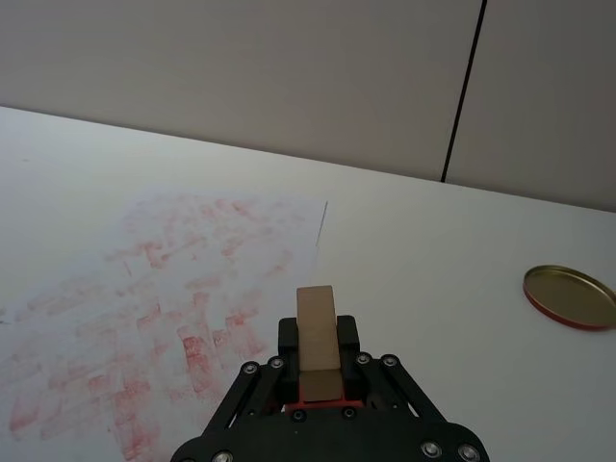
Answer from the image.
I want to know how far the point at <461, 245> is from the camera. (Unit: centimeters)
36 centimeters.
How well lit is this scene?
The light is soft and a little dim, but everything is still easy to make out.
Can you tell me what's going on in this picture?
A black gripper holds a tan block over a white table, with a smudged sheet of paper on the left and a shallow round lid-like object on the right.
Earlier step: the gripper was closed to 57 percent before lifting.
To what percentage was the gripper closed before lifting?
57 percent
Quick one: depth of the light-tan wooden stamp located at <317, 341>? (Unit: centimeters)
16 centimeters.
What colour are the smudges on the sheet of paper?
Red, fading to pale pink
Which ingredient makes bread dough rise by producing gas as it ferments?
Yeast
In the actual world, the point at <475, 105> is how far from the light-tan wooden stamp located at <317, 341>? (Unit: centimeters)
38 centimeters.
